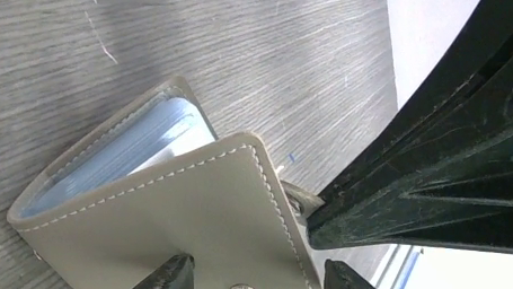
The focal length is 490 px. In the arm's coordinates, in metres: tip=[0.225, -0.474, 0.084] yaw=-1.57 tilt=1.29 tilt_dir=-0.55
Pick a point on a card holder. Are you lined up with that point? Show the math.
Card holder: pixel (196, 204)
Where the gripper would land if lowered vertically: (256, 269)
Gap right in the image ≈ -0.021 m
Gap up in the image ≈ 0.018 m
Image right, in the arm's axes = (cos(yaw), sin(yaw)) = (cos(-1.57), sin(-1.57)) = (0.001, -1.000)
Image up, in the arm's axes = (-sin(yaw), cos(yaw)) = (1.000, 0.001)
Move = gap right × image right + gap up × image up = -0.021 × (0.001, -1.000) + 0.018 × (1.000, 0.001) = (0.018, 0.021) m
Target = tip + move = (0.225, -0.474) + (0.018, 0.021) = (0.243, -0.453) m
Length of the move = √(0.018² + 0.021²) = 0.028 m
Lined up (within 0.02 m)? 0.028 ≥ 0.02, so no
